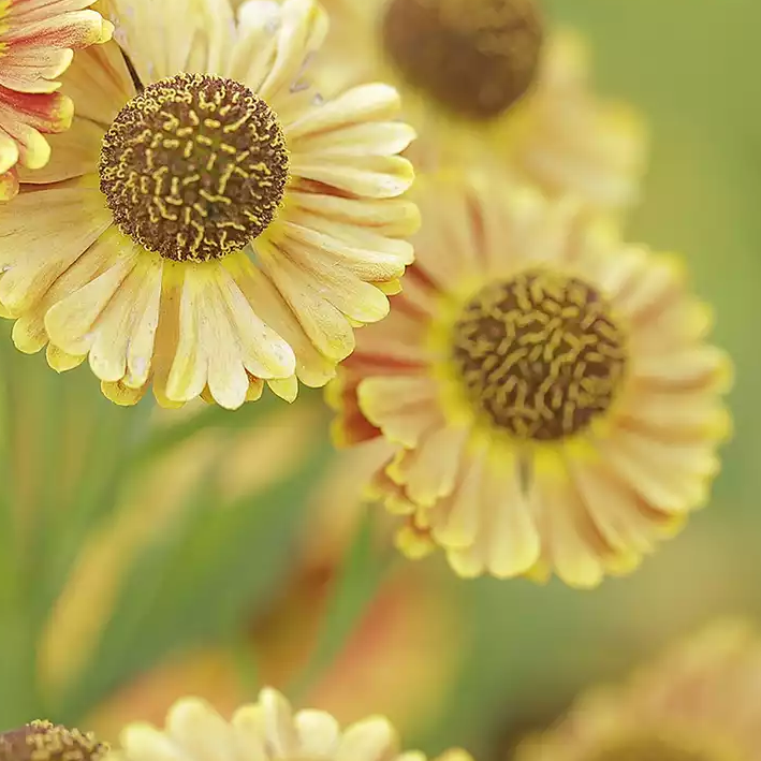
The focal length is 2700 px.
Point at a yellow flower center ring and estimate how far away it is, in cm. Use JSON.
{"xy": [195, 167], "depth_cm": 27.4}
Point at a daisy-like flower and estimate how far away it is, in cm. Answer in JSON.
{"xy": [202, 203], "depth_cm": 27.4}
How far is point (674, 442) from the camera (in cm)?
29.9
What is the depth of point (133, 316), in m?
0.275
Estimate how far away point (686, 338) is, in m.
0.306
